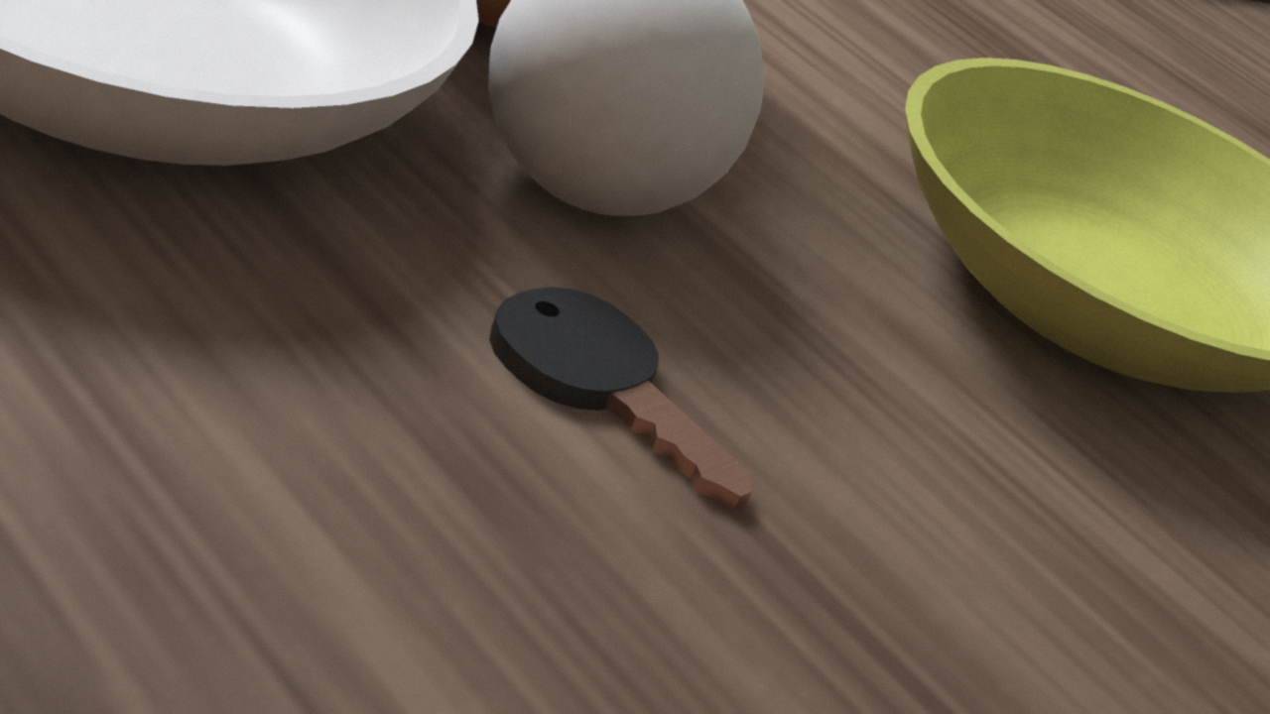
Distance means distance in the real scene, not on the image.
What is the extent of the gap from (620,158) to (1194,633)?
0.11m

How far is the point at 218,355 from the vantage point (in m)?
0.26

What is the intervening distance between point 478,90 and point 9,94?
103mm

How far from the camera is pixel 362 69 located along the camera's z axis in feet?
1.04

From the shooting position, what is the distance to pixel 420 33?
1.042 feet

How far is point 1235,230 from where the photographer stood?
374 mm

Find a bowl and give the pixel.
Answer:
(1101, 218)

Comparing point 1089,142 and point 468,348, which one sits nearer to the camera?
point 468,348

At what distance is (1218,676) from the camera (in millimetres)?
273

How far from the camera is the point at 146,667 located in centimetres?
20.9

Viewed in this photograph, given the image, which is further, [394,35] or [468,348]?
[394,35]

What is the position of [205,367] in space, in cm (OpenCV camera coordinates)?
(-5.8, 0.1, 25.5)

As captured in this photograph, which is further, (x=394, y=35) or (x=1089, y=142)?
(x=1089, y=142)

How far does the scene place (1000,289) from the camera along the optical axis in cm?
32.3

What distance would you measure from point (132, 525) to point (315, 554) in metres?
0.02

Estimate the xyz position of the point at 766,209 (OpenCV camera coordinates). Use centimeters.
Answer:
(2.4, -2.7, 34.4)

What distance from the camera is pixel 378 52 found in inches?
12.63

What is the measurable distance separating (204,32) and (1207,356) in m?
0.18
